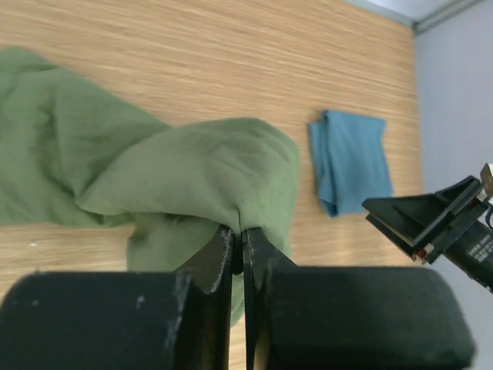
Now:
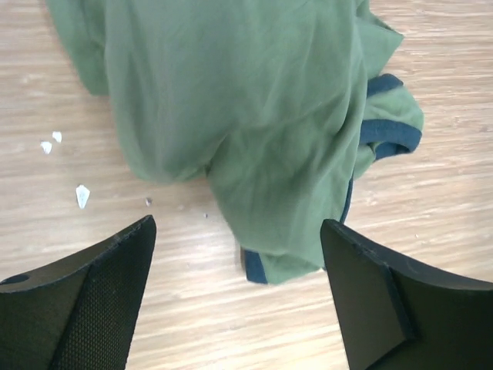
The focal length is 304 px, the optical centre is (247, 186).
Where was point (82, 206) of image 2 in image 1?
out of view
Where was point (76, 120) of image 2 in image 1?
out of view
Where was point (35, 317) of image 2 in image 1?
on the gripper
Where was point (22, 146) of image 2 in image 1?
out of view
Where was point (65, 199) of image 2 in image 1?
out of view
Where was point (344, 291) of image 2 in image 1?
on the gripper
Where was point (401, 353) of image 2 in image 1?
on the gripper
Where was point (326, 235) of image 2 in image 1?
on the gripper
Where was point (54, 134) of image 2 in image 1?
out of view
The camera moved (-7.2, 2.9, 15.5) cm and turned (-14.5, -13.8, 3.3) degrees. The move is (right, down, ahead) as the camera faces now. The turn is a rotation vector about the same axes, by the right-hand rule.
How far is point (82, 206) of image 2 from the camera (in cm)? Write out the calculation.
In image 1: out of view, so can't triangulate
Depth ≈ 22.0 cm
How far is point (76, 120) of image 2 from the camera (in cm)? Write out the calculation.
In image 1: out of view, so can't triangulate
Depth ≈ 21.2 cm
